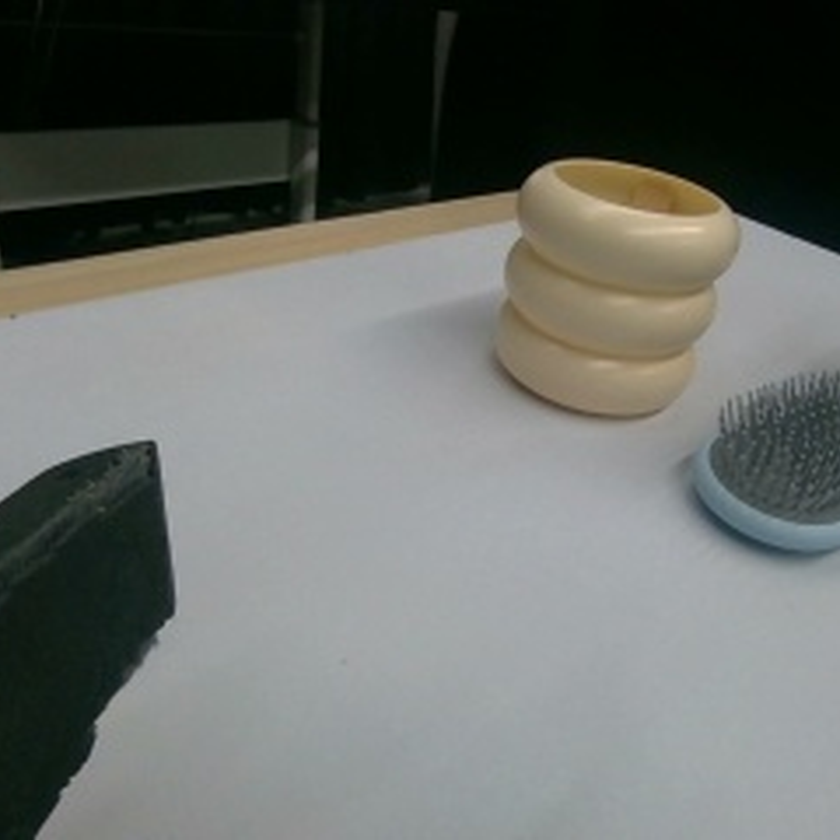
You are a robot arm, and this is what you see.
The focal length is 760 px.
<question>Pushing the cream-coloured holder at (624, 250) leftward: does that bring it nearer the image centre? Answer in JSON.</question>
<answer>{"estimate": "yes"}</answer>
<question>If you push the cream-coloured holder at (624, 250) toward the centre of the photo, on which side of it are you, right or left? Answer in JSON.</question>
<answer>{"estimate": "right"}</answer>
